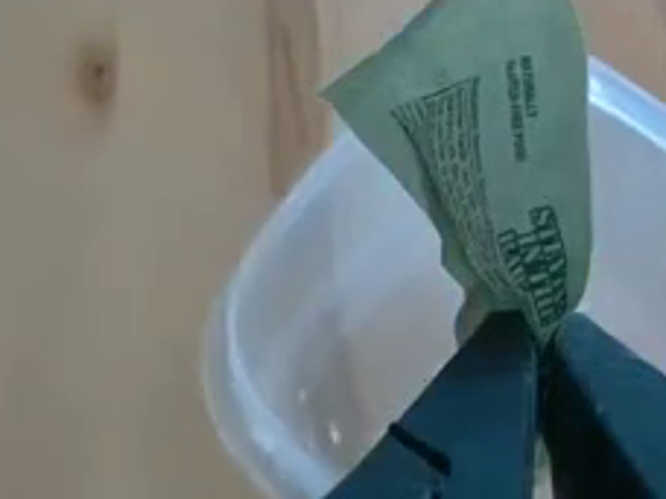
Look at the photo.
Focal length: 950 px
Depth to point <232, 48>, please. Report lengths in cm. ~21.3 centimetres
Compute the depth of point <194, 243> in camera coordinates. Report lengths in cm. ~19.5 centimetres
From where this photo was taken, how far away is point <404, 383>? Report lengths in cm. ~18.3 centimetres
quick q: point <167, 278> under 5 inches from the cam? No
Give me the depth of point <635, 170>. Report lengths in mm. ~160 millimetres
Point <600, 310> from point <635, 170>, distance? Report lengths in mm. ~48 millimetres
